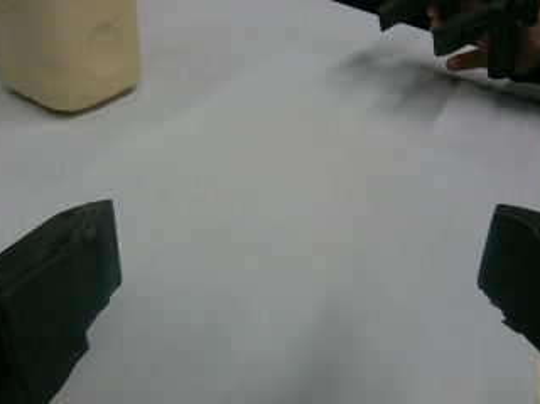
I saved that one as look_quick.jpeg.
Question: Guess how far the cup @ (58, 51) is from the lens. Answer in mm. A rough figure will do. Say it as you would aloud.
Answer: Two hundred nineteen millimetres.

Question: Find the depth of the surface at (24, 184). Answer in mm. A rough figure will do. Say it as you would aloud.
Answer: Two hundred four millimetres.

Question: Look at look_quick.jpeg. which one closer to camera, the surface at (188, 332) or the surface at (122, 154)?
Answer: The surface at (188, 332).

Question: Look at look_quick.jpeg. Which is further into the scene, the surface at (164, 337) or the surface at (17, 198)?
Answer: The surface at (17, 198).

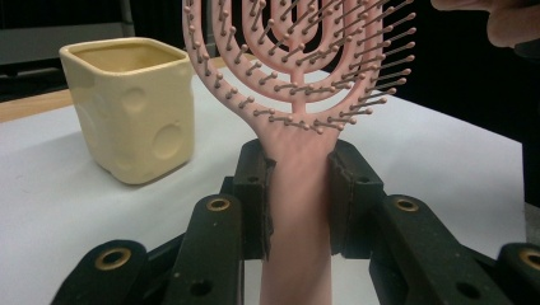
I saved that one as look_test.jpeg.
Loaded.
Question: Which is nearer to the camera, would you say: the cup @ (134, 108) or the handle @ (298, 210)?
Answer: The handle.

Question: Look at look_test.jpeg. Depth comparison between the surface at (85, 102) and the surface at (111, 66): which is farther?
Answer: The surface at (111, 66).

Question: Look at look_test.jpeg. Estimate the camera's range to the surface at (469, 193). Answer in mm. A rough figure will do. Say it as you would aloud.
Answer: Three hundred seventeen millimetres.

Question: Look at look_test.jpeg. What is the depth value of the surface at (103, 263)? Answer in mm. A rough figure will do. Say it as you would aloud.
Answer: Fifty-seven millimetres.

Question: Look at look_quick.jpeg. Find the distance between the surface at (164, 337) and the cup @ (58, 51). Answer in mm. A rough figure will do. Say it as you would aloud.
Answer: One hundred eighty-three millimetres.

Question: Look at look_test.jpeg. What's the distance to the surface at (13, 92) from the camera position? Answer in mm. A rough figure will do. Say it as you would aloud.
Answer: One thousand five hundred thirty-six millimetres.

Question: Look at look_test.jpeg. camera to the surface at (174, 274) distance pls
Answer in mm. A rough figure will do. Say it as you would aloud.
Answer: Fifty-one millimetres.

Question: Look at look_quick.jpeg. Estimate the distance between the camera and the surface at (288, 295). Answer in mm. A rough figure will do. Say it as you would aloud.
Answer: One hundred eighty millimetres.

